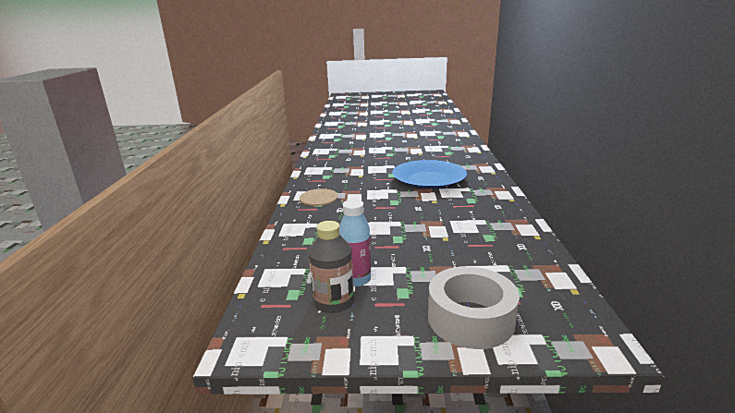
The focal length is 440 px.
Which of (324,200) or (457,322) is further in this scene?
(324,200)

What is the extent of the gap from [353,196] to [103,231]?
0.491 m

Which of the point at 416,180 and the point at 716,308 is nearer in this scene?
the point at 716,308

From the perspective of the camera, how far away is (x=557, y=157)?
4.573 ft

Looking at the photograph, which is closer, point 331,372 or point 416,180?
point 331,372

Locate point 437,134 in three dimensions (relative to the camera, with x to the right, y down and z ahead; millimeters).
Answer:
(226, -232, 1428)

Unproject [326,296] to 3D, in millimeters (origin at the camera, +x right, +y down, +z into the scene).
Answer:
(-56, 124, 606)

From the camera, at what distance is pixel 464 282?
618 millimetres

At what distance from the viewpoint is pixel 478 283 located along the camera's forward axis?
0.615 metres

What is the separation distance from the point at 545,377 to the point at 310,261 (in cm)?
32.1

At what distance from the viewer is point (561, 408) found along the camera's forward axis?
1389 millimetres

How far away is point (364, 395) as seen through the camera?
1551 millimetres

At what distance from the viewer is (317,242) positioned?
593 mm

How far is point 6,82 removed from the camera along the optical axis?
1.962m

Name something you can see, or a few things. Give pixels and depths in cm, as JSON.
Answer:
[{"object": "bottle", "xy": [357, 239], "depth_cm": 64.1}, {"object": "plate", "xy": [429, 174], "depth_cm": 109.3}, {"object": "coaster", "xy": [318, 197], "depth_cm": 98.3}]

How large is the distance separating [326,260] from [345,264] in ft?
0.092

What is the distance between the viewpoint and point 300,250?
0.778 m

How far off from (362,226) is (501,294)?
211mm
